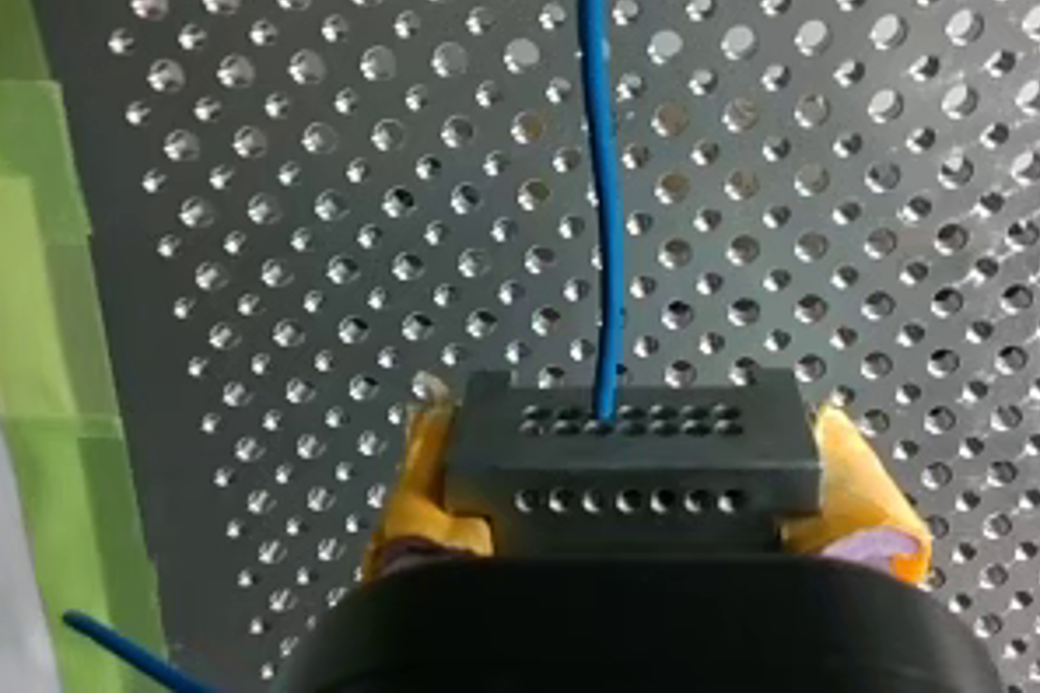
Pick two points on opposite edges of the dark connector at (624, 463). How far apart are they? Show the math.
Real span ≈ 4.2 cm
Endpoints: (446, 465), (817, 461)
Apparent span = √((817 − 446)² + (465 − 461)²) = 371 px
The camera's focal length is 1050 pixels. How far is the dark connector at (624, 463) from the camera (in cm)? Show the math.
Distance from the camera = focal length × real span / apparent span = 1050 × 4.2 / 371 = 11.9 cm
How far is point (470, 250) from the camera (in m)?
0.315
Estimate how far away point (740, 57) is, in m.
0.291
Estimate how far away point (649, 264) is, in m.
0.314
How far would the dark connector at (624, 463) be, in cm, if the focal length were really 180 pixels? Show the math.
Distance from the camera = focal length × real span / apparent span = 180 × 4.2 / 371 = 2.0 cm
